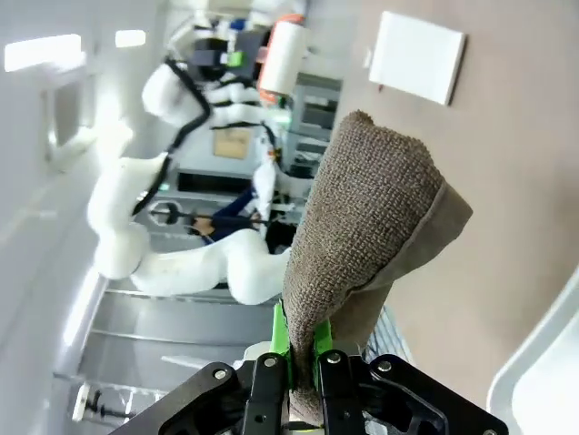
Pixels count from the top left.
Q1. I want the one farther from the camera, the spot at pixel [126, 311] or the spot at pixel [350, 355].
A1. the spot at pixel [126, 311]

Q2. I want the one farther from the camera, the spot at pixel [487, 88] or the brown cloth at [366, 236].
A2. the spot at pixel [487, 88]

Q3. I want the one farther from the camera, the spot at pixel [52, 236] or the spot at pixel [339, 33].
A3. the spot at pixel [339, 33]

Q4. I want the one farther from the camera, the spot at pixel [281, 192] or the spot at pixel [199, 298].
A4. the spot at pixel [199, 298]

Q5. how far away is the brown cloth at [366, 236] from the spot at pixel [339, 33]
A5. approximately 3.83 m

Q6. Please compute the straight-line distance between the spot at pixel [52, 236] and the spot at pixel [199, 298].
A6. approximately 1.81 m

